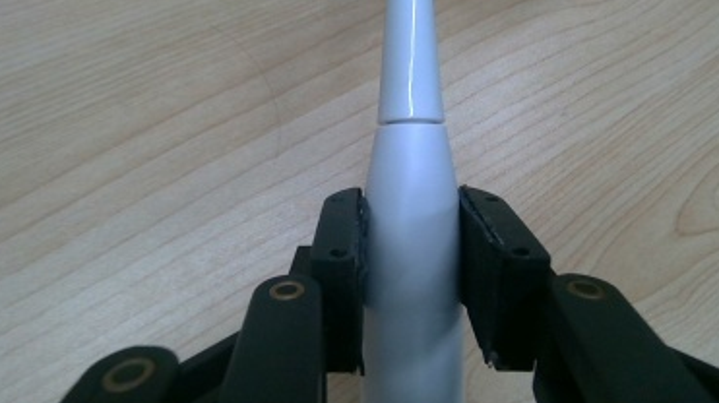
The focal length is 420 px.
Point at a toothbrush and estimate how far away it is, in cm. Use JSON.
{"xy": [413, 338], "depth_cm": 9.0}
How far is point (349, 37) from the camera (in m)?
0.158
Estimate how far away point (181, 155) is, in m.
0.142
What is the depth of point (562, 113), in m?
0.159
